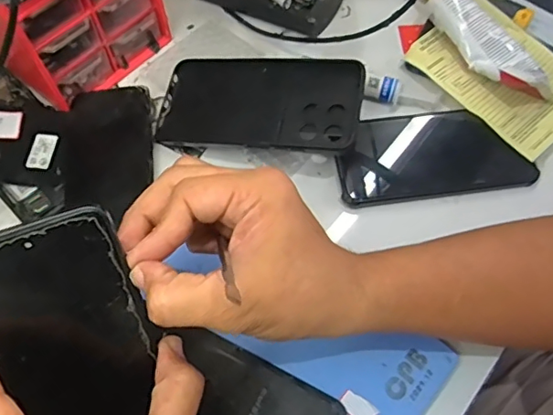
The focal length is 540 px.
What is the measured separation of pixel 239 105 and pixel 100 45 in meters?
0.128

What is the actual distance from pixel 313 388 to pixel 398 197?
0.163 metres

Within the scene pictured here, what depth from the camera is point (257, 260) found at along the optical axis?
270 mm

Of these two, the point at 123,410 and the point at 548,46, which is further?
the point at 548,46

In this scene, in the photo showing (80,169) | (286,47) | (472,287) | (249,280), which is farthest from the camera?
(286,47)

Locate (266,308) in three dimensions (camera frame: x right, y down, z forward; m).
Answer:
(-0.005, 0.049, 0.268)

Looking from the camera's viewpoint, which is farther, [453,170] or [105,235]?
[453,170]

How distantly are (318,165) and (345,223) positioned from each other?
5.3 cm

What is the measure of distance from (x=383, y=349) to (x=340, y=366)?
33mm

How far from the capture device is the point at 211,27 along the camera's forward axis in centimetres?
51.3

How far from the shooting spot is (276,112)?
429 millimetres

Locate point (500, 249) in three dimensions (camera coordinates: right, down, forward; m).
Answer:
(0.141, 0.025, 0.335)

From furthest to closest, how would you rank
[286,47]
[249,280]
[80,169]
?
[286,47] → [80,169] → [249,280]

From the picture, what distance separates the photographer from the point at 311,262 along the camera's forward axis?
0.908 ft

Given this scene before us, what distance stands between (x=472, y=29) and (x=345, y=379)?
0.318 m

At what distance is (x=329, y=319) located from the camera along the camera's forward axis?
0.283 m

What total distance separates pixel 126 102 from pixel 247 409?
0.865 feet

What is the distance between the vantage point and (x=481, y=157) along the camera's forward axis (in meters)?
0.440

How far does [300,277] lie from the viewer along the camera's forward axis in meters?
0.275

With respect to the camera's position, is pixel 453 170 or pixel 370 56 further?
pixel 370 56

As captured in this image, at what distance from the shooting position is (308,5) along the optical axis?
19.99 inches

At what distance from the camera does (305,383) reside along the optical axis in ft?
1.208

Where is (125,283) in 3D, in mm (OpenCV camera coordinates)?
(-77, 38, 283)
